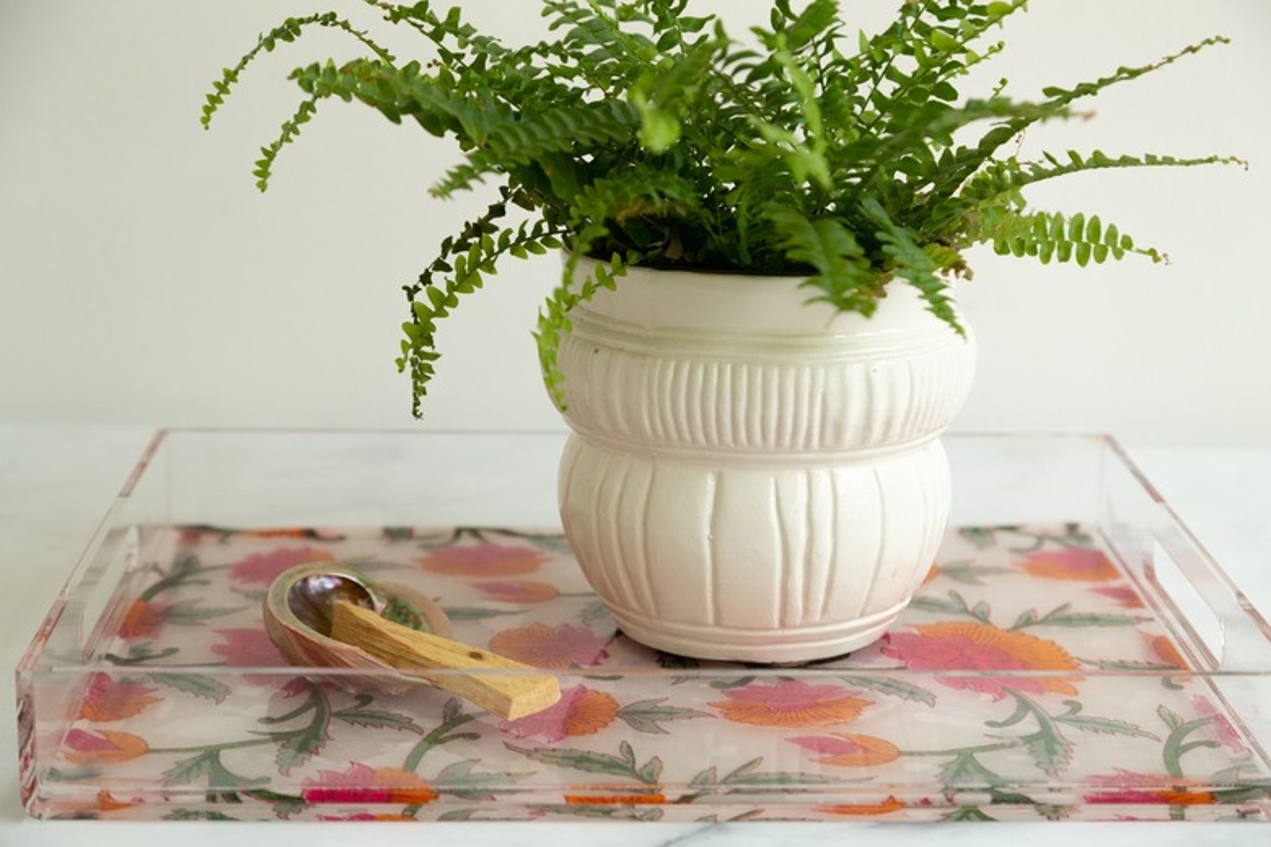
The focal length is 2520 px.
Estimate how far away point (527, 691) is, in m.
0.959
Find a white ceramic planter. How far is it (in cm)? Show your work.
Position in the image: (755, 461)
Edge pixels: (572, 429), (947, 491)
Span in pixels = √((947 - 572)² + (491 - 429)²) = 380 px
True span ≈ 15.1 cm
Depth = focal length · true span / span in pixels = 2520 · 15.1 / 380 = 100.1 cm
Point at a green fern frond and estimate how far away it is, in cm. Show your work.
Position in the image: (1045, 111)
Edge pixels: (934, 183), (1221, 36)
Span in pixels = √((1221 - 934)² + (183 - 36)²) = 322 px
True span ≈ 12.3 cm
Depth = focal length · true span / span in pixels = 2520 · 12.3 / 322 = 96.3 cm
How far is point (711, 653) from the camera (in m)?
1.030
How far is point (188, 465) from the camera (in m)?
1.265
